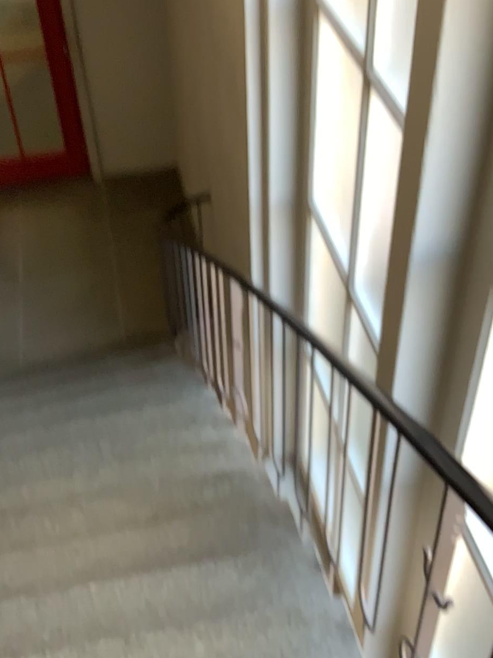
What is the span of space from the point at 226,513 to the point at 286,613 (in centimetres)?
72

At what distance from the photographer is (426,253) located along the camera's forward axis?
2186mm

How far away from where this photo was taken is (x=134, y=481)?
365 centimetres

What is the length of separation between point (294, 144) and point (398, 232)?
151cm

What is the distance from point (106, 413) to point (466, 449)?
2482 mm

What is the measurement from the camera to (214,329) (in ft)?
14.0

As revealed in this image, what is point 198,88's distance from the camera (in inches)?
192

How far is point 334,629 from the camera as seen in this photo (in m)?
2.48

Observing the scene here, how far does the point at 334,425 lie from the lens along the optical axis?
2.47 metres

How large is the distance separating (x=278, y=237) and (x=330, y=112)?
2.10 feet

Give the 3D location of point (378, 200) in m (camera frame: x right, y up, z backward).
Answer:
(0.38, 0.37, -2.54)

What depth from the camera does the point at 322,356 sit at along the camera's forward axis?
2384 mm

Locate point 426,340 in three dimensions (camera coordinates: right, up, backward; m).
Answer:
(0.49, -0.03, -2.38)

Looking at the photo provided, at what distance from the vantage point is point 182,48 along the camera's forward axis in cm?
501

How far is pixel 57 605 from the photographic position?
8.95 ft

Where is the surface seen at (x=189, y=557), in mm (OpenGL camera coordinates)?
(-196, -798, -2962)
